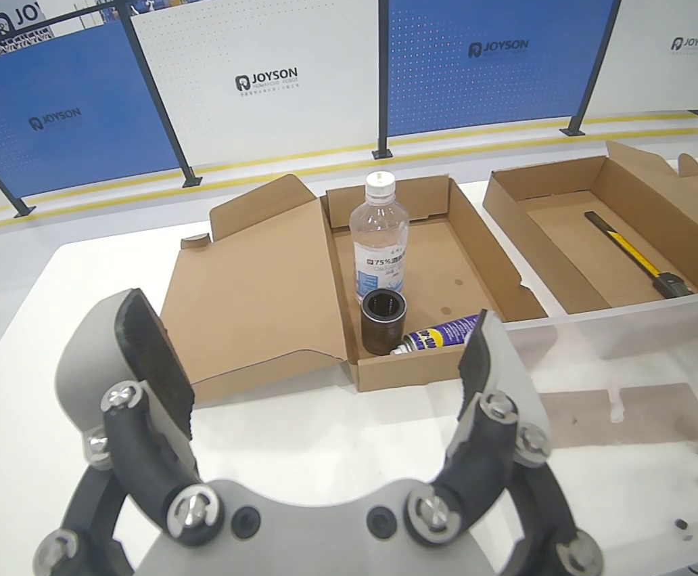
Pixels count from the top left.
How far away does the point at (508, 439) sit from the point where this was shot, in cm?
7.8 centimeters from the camera.
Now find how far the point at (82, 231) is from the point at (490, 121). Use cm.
Approximately 303.9 centimeters.
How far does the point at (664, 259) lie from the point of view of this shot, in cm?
Looks like 49.3 centimeters.
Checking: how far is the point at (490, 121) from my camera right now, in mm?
The depth is 2453 millimeters.
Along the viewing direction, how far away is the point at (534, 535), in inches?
Around 2.9 inches.
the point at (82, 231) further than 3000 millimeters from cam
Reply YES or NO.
NO
